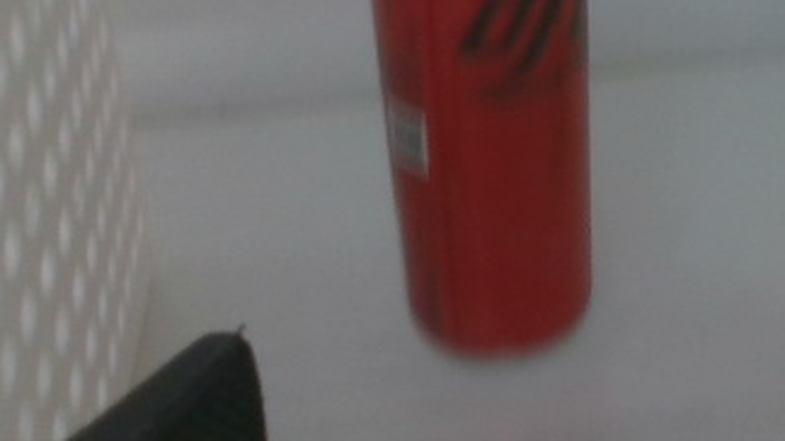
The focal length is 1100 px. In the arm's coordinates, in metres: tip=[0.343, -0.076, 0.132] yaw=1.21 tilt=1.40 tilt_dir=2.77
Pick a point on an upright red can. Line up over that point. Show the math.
Upright red can: at (478, 71)
Going straight down, the gripper lands: below the picture
Gap right in the picture ~ -0.022 m
Gap up in the picture ~ 0.153 m
Picture right, in the arm's axes = (cos(yaw), sin(yaw)) = (cos(1.21), sin(1.21)) = (0.353, 0.936)
Picture up, in the arm's axes = (-sin(yaw), cos(yaw)) = (-0.936, 0.353)
Move = gap right * picture right + gap up * picture up = -0.022 * (0.353, 0.936) + 0.153 * (-0.936, 0.353) = (-0.151, 0.033) m
Goal = tip + move = (0.343, -0.076) + (-0.151, 0.033) = (0.192, -0.043) m
Distance to move = sqrt((-0.151)**2 + 0.033**2) = 0.155 m
Lined up before moving (within 0.02 m)? 0.155 >= 0.02, so no
